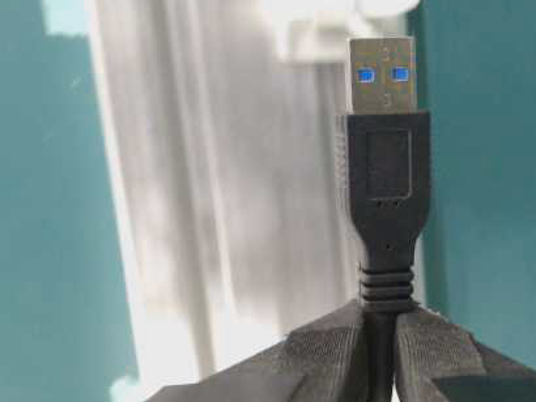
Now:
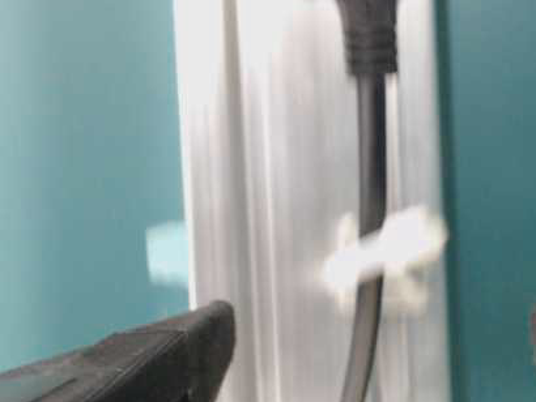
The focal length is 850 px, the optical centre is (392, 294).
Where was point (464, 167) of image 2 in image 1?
out of view
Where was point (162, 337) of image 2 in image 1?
on the gripper
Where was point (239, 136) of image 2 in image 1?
out of view
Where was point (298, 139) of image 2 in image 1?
out of view
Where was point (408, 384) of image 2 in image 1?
hidden
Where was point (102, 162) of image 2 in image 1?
out of view
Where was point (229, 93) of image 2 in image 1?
out of view
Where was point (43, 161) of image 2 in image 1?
out of view
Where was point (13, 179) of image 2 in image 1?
out of view
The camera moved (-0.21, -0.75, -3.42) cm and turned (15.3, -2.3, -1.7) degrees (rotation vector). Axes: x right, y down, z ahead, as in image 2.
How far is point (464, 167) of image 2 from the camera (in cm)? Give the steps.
Same point in image 1: out of view, so can't triangulate
Depth by eye ~ 23.6 cm
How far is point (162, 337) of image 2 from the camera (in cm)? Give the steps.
Same point in image 1: it moves with the camera, so can't triangulate
Depth by eye ~ 12.3 cm
